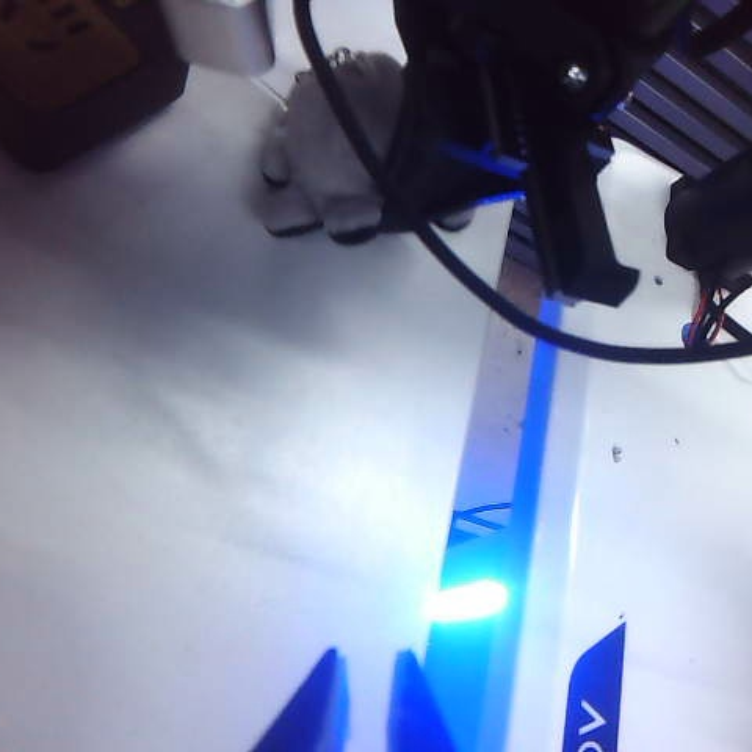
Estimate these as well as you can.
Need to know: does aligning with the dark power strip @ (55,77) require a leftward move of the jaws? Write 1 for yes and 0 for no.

1

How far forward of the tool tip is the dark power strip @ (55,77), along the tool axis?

That'd be 0.171 meters.

